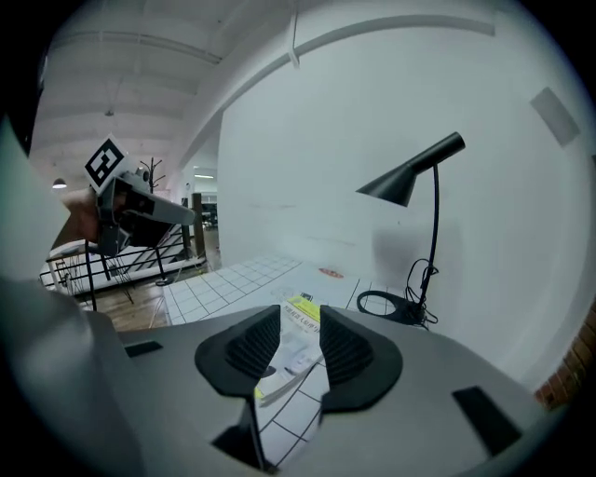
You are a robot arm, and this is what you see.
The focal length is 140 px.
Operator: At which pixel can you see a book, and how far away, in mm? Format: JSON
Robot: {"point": [296, 352], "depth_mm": 245}
